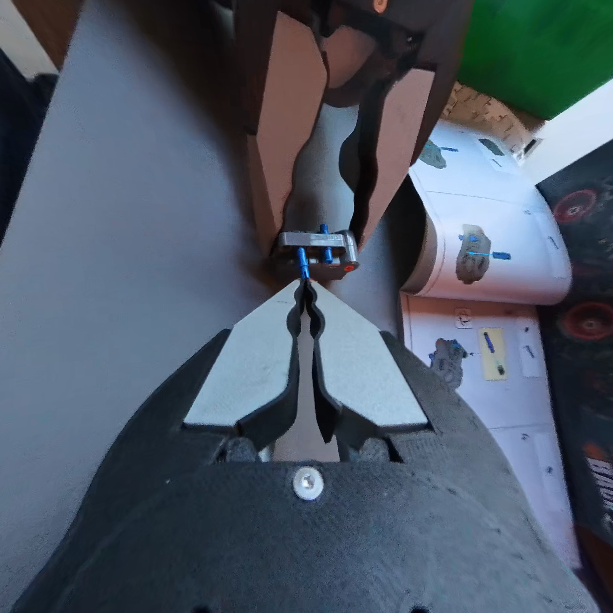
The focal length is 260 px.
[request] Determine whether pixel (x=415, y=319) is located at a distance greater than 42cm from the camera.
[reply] Nope.
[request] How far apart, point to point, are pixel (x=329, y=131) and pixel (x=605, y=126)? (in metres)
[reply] 0.34m.
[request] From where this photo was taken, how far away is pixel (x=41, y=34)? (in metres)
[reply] 0.71m.
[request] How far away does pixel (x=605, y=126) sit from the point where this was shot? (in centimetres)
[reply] 30cm.
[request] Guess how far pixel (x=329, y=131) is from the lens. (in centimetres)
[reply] 21cm.
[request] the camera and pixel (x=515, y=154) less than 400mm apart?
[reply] Yep.
